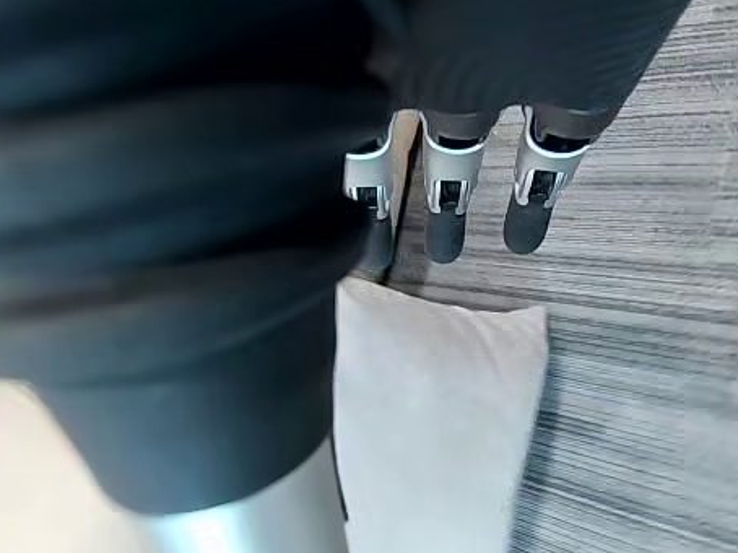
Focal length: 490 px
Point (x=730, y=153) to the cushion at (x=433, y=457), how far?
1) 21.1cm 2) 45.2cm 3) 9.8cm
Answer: 2) 45.2cm
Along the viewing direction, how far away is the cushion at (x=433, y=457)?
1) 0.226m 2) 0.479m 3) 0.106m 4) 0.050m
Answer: 2) 0.479m
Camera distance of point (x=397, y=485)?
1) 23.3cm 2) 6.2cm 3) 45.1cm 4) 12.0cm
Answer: 3) 45.1cm
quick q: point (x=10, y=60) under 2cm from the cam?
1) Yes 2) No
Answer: 2) No
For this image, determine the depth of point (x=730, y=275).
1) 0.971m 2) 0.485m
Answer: 2) 0.485m
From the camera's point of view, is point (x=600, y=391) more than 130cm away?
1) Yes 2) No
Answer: 2) No
